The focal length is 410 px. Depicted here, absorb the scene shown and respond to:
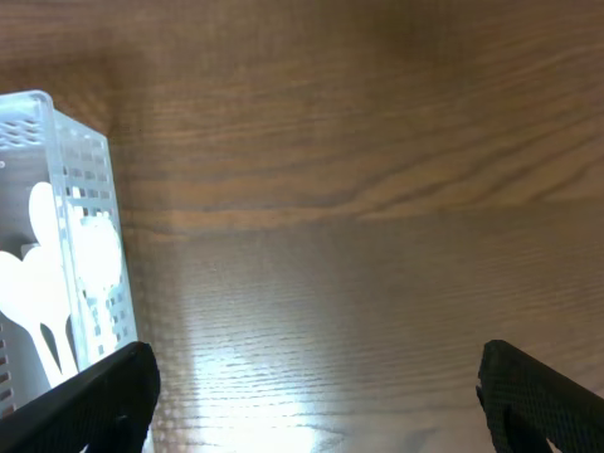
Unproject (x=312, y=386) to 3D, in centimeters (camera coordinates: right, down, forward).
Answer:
(0.9, 13.5, 34.2)

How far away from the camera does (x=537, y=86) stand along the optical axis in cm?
32.5

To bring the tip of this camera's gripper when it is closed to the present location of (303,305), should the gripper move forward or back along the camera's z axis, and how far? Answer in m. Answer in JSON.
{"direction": "forward", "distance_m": 0.245}

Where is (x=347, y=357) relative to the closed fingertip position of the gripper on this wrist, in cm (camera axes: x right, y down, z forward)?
(3.7, 7.5, 24.5)

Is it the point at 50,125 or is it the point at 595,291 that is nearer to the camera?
the point at 50,125

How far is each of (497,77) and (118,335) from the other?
0.361 m

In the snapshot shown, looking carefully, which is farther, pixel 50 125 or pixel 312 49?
pixel 312 49

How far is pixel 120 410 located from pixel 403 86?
12.28 inches

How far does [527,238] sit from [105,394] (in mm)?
338

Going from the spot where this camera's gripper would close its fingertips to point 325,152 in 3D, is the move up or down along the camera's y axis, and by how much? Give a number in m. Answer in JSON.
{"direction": "up", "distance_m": 0.094}

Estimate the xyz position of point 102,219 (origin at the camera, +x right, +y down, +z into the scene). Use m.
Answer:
(-0.149, -0.005, 0.309)

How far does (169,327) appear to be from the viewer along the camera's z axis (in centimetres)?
34.4

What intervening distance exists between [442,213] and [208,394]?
0.811 ft

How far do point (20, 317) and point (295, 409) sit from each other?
235 millimetres

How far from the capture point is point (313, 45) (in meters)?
0.330

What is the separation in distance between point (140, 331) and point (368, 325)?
0.190 metres

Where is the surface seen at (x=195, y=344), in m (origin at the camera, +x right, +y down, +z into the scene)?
(-0.089, 0.098, 0.344)

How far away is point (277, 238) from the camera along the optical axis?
0.338 meters

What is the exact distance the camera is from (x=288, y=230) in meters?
0.337

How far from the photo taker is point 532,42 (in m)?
0.324

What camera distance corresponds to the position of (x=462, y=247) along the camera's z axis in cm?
33.3

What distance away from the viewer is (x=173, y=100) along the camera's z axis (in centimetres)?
33.5

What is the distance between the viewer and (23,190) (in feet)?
1.116

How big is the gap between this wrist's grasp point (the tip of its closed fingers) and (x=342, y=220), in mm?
246
